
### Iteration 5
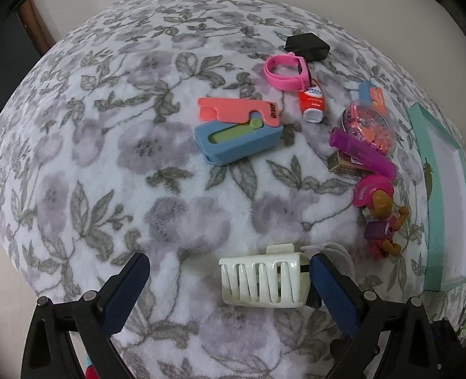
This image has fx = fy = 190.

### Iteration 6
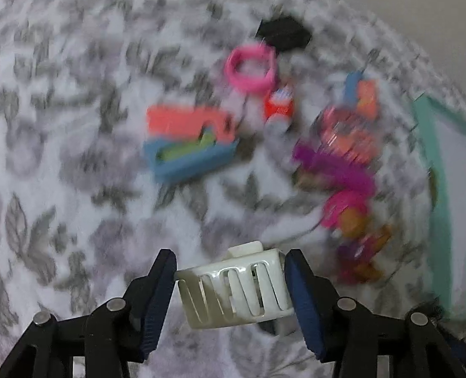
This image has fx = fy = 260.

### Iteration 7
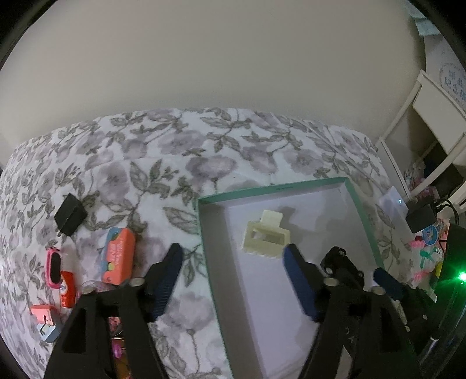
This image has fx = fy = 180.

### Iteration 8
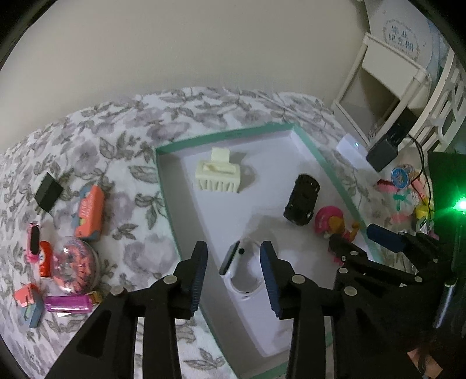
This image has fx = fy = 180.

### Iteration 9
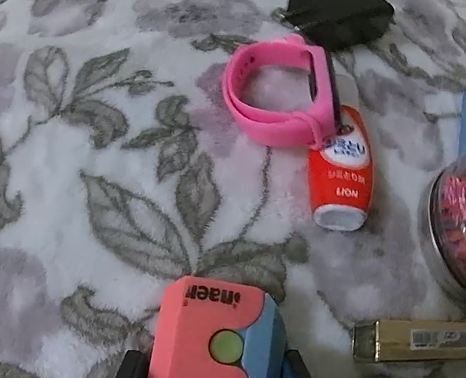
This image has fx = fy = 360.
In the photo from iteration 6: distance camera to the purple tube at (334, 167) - 20 centimeters
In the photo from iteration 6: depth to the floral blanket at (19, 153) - 17 centimeters
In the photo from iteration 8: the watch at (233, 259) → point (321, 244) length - 13 centimeters
